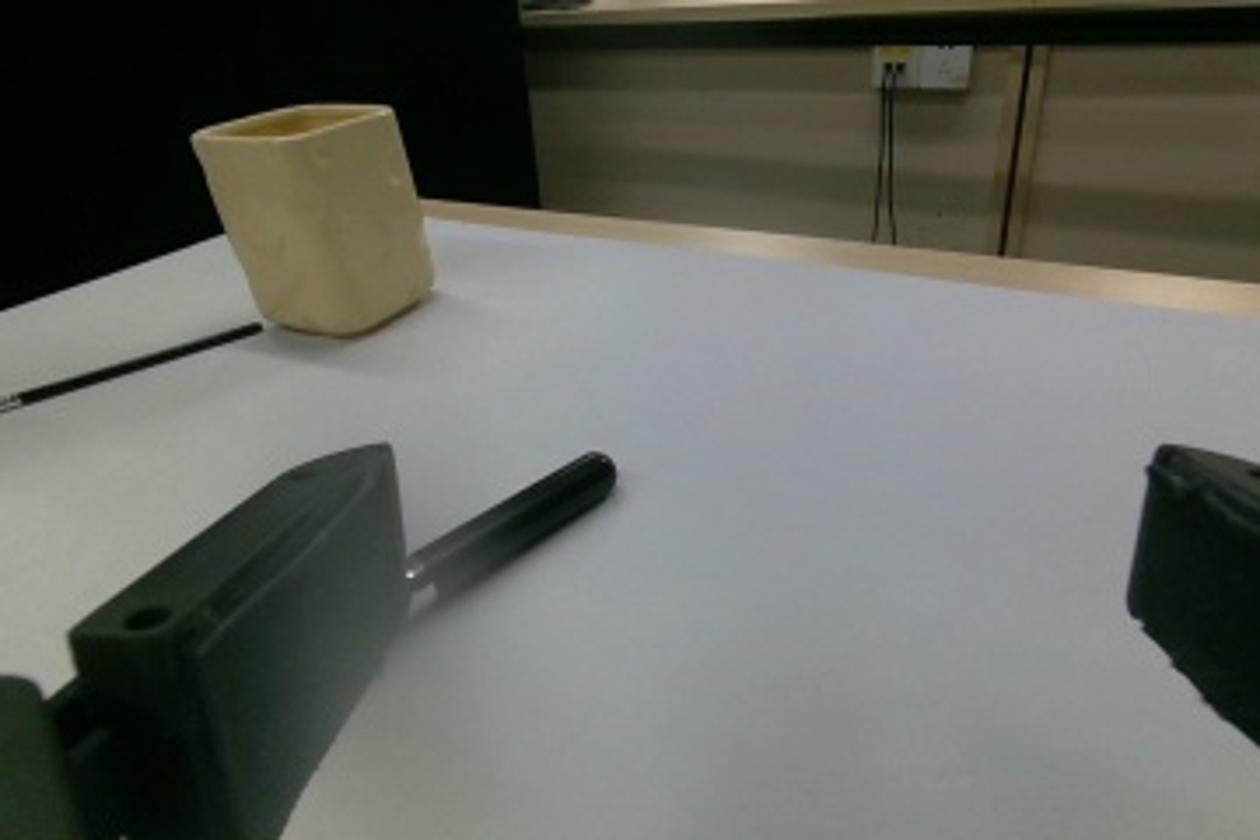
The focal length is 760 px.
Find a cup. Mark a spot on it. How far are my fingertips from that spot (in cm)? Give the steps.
Where the fingertips would meet: pixel (758, 463), depth ≈ 11.2 cm
Cup: pixel (306, 166), depth ≈ 36.7 cm
Forward = object depth - fingertip depth = 36.7 - 11.2 = 25.5 cm
Right of the fingertips ≈ -20.0 cm
Down from the fingertips ≈ -12.9 cm
Distance = sqrt(forward^2 + right^2 + down^2) = sqrt(25.5^2 + (-20.0)^2 + (-12.9)^2) = 34.9 cm
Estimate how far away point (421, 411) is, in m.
0.345
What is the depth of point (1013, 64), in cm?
127.7
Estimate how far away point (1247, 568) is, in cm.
7.3
